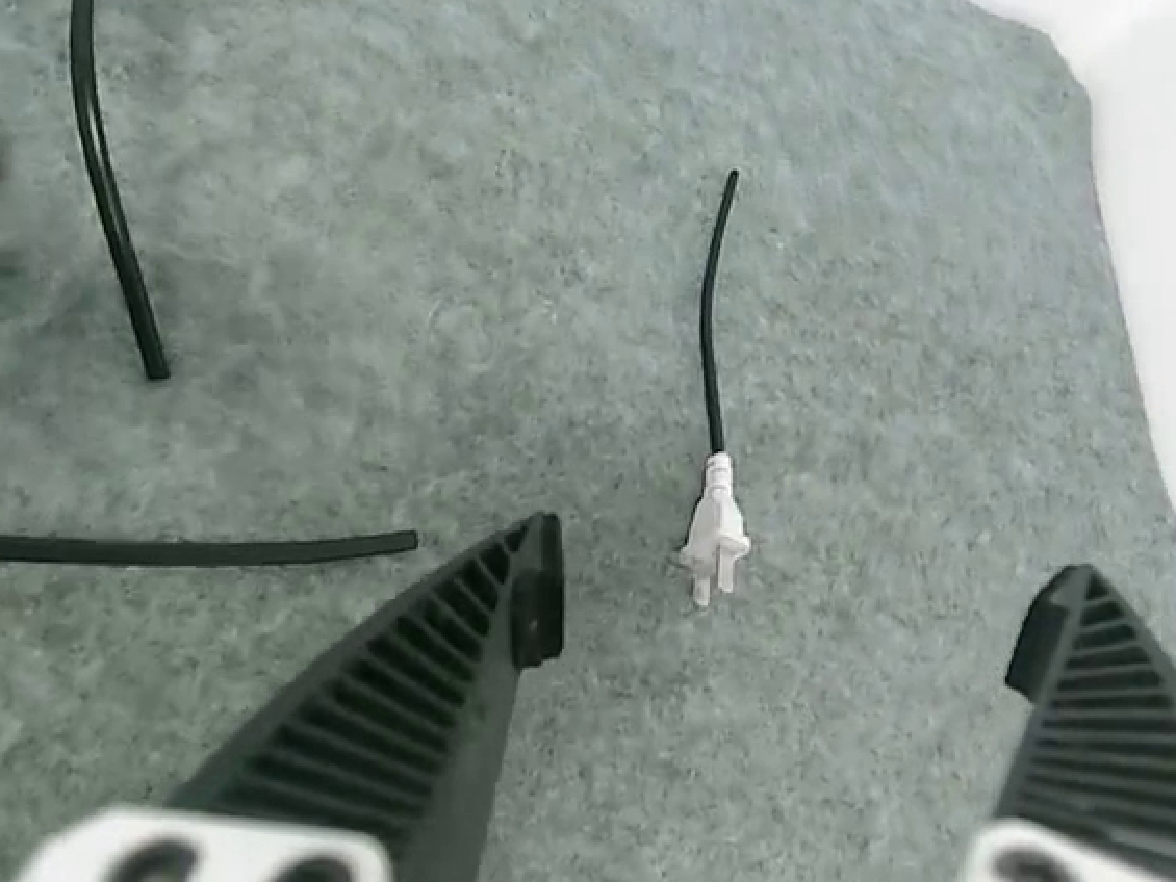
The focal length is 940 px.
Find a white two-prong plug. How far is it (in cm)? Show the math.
Location: (719, 539)
Edges: (692, 523), (750, 540)
Span in pixels = sqrt((750 - 692)^2 + (540 - 523)^2) = 60 px
Real span ≈ 2.0 cm
Distance from the camera = focal length * real span / span in pixels = 940 * 2.0 / 60 = 31.3 cm
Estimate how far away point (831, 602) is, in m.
0.34
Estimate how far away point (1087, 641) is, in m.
0.10
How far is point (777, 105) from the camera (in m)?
0.42
